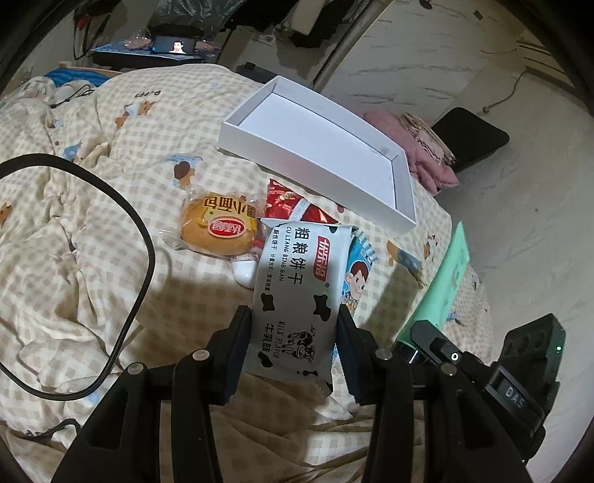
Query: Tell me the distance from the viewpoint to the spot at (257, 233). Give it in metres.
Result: 0.190 metres
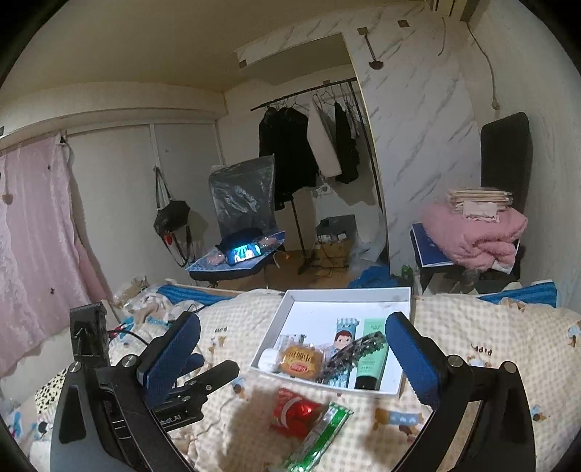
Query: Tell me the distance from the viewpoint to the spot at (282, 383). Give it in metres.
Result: 0.346 metres
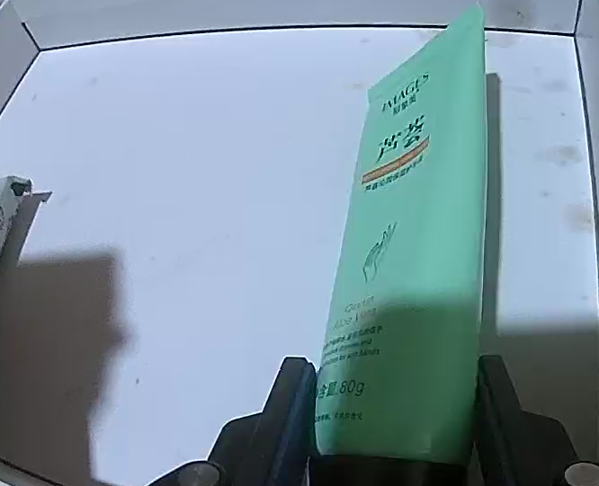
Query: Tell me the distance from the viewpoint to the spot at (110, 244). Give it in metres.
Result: 0.179 metres
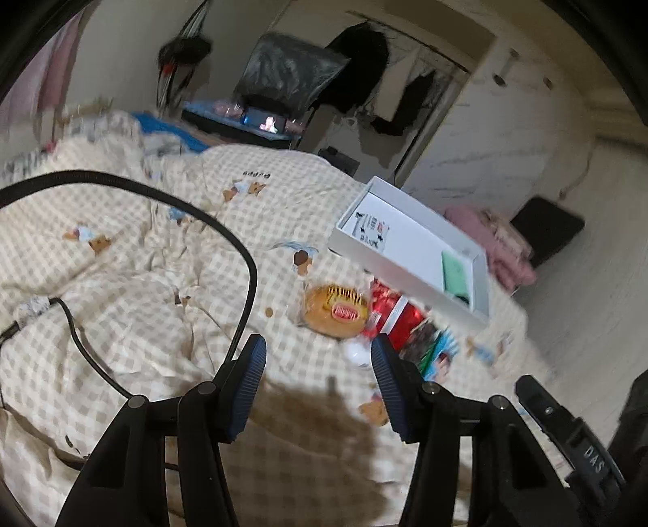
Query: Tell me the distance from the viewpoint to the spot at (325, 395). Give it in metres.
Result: 0.198 metres
